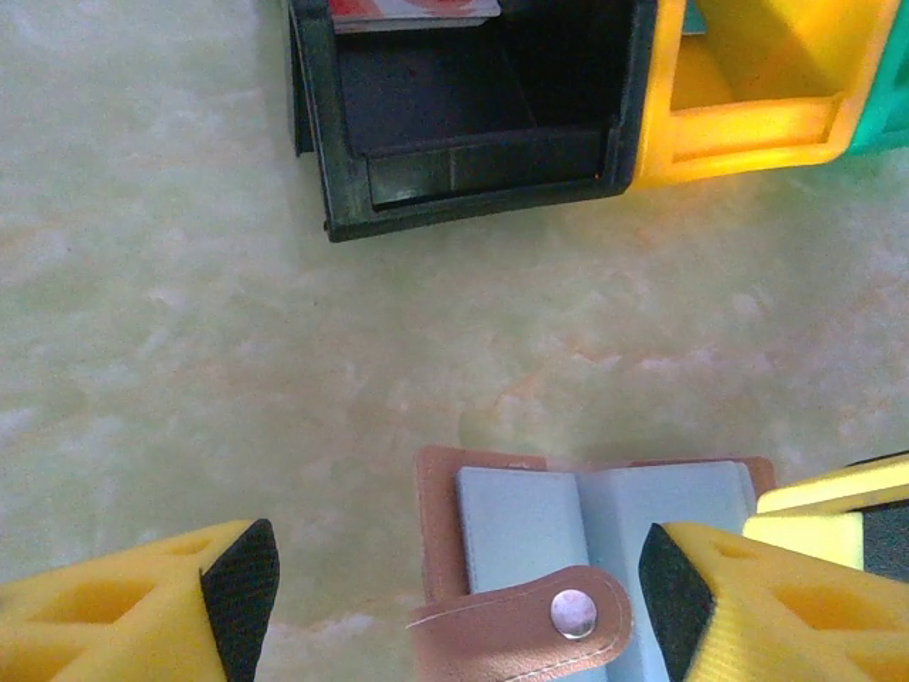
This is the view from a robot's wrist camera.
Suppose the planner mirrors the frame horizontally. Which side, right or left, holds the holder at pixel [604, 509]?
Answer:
Left.
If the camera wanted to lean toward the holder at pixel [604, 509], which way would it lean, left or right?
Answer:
Right.
